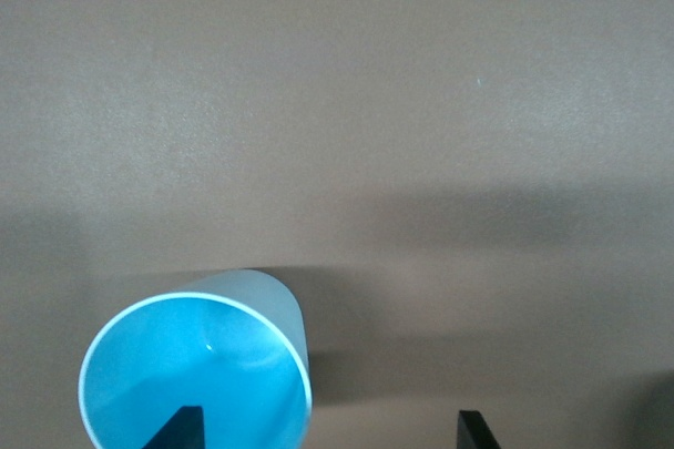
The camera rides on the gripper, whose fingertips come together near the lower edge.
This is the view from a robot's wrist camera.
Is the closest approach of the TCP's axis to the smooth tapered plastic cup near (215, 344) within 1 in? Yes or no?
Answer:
No
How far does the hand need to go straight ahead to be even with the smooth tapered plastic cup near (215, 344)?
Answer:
0.056 m
